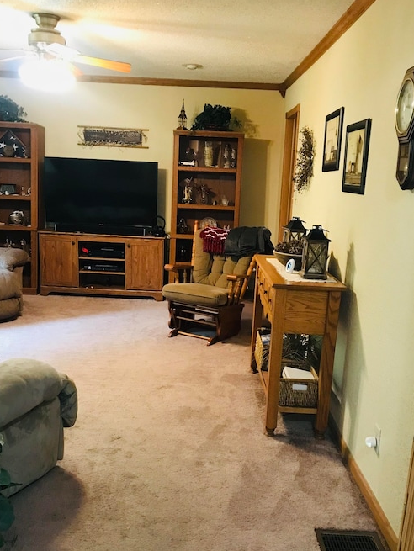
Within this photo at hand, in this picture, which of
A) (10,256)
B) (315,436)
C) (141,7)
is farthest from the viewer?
(10,256)

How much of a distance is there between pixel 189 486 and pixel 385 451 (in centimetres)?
90

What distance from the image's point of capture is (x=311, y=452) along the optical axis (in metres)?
3.04

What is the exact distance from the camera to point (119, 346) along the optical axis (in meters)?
4.74

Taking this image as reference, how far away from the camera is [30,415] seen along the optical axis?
99.0 inches

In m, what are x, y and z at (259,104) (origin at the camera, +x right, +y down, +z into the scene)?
(0.61, -1.98, 6.73)

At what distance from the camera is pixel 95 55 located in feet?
18.3

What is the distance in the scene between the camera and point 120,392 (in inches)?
147

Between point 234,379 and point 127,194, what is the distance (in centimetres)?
334

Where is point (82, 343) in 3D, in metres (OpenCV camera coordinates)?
(-1.05, 0.57, 4.77)

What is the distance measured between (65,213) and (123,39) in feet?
8.16

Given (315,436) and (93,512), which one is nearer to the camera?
(93,512)

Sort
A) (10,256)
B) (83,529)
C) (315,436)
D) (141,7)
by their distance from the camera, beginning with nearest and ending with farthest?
(83,529) < (315,436) < (141,7) < (10,256)

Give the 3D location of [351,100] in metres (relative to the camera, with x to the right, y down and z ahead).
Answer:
(0.86, -1.04, 3.47)

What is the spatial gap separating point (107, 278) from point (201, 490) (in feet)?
15.0

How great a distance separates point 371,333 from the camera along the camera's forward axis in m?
2.73

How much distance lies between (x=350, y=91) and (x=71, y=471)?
2.68m

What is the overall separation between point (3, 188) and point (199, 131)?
7.83ft

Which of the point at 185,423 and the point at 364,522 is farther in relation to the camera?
the point at 185,423

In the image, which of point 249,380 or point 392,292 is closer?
point 392,292

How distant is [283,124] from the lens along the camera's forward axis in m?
6.65

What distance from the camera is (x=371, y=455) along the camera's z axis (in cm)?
257

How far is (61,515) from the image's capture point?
2352 millimetres
